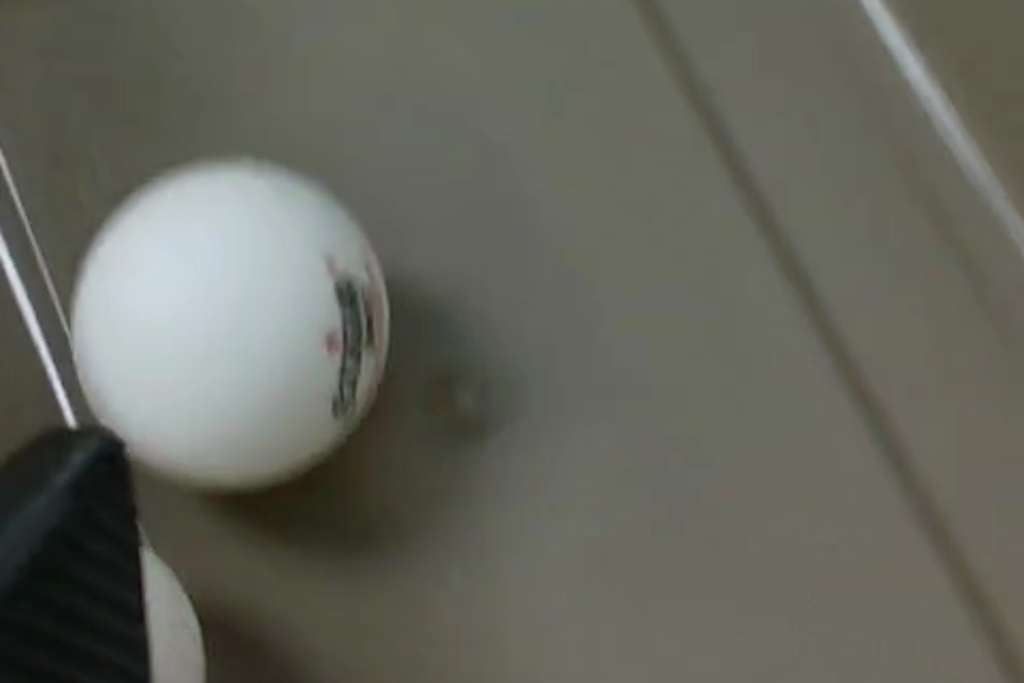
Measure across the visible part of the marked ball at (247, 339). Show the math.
True span ≈ 4.1 cm
Edge pixels: (116, 208), (347, 439)
Apparent span = √((347 - 116)² + (439 - 208)²) = 327 px
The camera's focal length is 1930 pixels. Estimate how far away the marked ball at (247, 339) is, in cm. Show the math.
Distance from the camera = focal length · true span / apparent span = 1930 · 4.1 / 327 = 24.2 cm
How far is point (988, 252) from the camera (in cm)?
28.2
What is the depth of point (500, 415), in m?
0.267
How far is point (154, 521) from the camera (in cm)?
25.5
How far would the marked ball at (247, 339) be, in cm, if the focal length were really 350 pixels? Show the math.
Distance from the camera = focal length · true span / apparent span = 350 · 4.1 / 327 = 4.4 cm
